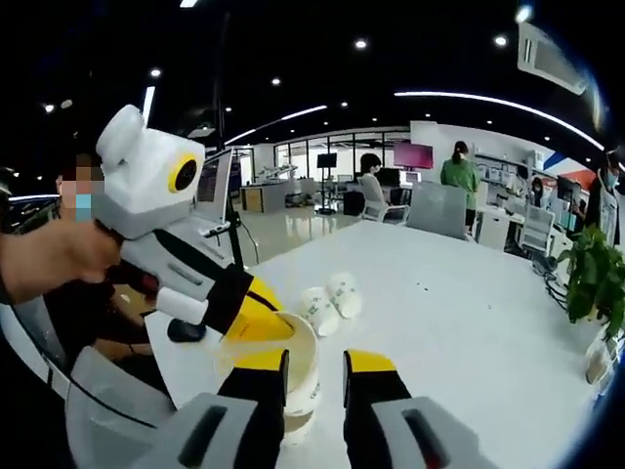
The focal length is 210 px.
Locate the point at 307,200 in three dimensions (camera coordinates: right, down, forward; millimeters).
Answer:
(-179, -1310, 5346)

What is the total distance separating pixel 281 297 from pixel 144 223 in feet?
1.437

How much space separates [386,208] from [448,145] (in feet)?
10.731

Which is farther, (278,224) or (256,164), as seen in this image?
(256,164)

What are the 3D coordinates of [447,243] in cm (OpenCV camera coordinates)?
(63.0, -3.1, 82.3)

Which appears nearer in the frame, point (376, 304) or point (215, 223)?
point (376, 304)

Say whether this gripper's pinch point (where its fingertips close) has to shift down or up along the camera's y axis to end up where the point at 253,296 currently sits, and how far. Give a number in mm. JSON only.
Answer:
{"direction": "up", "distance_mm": 22}

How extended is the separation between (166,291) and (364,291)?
486 mm

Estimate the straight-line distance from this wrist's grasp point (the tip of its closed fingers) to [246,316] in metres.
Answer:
0.056

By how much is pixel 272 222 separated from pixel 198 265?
164.29 inches

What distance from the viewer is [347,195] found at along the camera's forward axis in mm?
4366

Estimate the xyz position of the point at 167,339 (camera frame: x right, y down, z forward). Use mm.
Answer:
(-327, 199, 342)

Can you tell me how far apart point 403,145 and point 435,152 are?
82.82 inches

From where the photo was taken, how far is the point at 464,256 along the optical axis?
27.10 inches

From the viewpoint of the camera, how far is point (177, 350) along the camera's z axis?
1.042 feet

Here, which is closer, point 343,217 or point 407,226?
point 407,226

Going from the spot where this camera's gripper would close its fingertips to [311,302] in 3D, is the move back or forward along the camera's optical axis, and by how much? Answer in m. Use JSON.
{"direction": "forward", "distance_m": 0.261}

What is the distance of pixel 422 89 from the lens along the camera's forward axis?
7.413ft

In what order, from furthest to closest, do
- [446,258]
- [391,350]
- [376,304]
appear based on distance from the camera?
[446,258] → [376,304] → [391,350]

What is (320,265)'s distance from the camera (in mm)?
670

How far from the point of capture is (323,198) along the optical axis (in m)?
5.019

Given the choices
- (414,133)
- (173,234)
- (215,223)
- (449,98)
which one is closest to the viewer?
(173,234)

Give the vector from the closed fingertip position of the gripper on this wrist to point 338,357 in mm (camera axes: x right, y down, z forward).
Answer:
(32, 133, 199)

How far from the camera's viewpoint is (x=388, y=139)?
4721 mm

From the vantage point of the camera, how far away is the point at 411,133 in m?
3.924

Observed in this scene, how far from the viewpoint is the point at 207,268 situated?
0.127 meters

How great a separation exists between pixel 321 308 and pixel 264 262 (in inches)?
15.21
